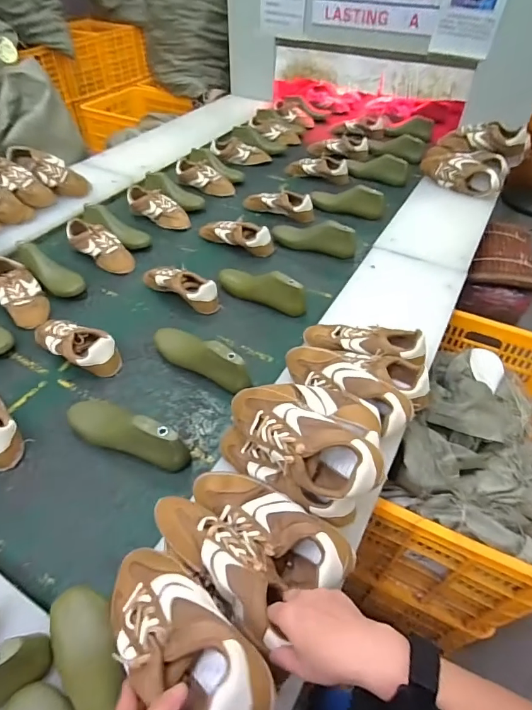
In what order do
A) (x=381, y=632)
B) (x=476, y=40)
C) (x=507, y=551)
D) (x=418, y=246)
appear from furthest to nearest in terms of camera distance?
(x=476, y=40)
(x=418, y=246)
(x=507, y=551)
(x=381, y=632)

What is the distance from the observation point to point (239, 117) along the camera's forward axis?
1.753 metres

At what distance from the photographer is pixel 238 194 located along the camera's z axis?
56.56 inches

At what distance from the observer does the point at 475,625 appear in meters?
0.886

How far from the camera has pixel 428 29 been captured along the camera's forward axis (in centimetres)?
151.3

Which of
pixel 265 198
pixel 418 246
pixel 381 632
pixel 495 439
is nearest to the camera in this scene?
pixel 381 632

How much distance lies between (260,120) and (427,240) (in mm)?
1038

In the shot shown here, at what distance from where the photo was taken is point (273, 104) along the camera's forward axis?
1.891m

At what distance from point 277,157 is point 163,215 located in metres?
0.637

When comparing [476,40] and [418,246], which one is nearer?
[418,246]

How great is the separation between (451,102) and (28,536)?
81.24 inches

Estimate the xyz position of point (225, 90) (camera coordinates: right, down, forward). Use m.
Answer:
(-0.211, -1.370, 2.131)

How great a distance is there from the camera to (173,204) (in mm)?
1255

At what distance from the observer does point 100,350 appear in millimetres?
812

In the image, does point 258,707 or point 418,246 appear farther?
point 418,246

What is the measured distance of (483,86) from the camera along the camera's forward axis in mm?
1553

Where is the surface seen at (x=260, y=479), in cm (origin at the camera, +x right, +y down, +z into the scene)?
(-0.9, 17.7, 58.5)

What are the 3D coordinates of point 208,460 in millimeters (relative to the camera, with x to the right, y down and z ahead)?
(-98, 181, 707)

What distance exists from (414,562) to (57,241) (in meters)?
1.230

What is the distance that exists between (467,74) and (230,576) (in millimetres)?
1896

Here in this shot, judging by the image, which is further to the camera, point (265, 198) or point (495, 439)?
point (265, 198)

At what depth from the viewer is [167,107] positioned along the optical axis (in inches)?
84.65

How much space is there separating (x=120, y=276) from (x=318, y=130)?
1.303 metres
